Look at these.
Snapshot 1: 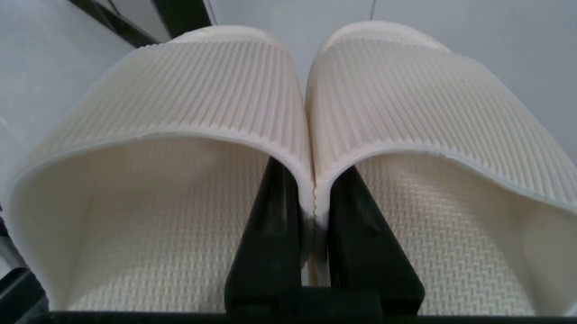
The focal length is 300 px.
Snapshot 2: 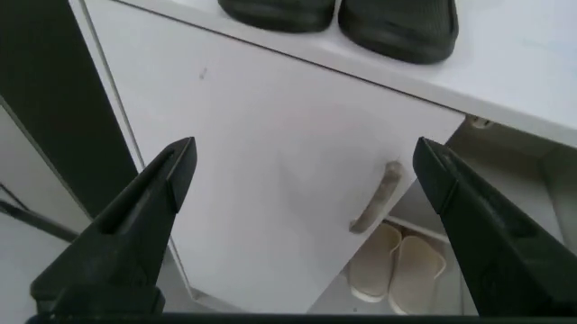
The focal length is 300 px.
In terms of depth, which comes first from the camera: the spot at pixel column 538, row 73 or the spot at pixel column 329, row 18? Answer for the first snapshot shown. the spot at pixel column 538, row 73
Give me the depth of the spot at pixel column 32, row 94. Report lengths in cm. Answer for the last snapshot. approximately 42.9 centimeters
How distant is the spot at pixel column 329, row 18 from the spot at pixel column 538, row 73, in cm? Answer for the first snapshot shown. approximately 30.9 centimeters
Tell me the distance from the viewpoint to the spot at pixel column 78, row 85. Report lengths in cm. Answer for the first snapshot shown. approximately 95.4 centimeters
